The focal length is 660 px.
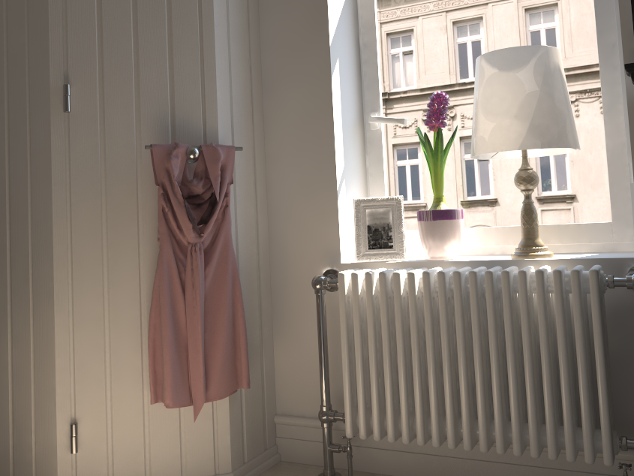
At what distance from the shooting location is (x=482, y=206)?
7.65ft

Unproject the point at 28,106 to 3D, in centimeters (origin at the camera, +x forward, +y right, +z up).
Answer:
(209, -91, 41)

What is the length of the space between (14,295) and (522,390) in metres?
1.58

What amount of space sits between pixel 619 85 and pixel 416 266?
0.89m

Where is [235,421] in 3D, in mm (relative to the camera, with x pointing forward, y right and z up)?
(2252, -264, -596)

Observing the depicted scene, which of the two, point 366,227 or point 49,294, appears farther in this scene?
point 366,227

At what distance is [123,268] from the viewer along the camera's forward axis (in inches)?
83.2

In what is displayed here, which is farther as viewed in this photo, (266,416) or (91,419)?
(266,416)

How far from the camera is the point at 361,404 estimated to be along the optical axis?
6.99 ft

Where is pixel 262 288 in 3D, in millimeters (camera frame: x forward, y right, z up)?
(2410, -195, -179)

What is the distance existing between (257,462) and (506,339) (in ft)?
3.21

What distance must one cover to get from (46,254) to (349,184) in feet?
3.38

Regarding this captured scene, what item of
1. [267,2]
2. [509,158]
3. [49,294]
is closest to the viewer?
[49,294]

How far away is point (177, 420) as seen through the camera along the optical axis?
2.17 m

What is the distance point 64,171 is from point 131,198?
22 centimetres

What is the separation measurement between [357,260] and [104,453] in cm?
99

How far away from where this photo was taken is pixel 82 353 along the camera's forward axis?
82.1 inches

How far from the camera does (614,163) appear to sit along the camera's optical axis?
211cm

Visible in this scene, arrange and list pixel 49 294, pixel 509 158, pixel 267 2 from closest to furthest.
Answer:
pixel 49 294 → pixel 509 158 → pixel 267 2

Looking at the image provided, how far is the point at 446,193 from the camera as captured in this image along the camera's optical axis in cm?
239

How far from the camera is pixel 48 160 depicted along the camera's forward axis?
2.05 meters

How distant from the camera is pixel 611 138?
2.11 metres

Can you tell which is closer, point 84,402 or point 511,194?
point 84,402
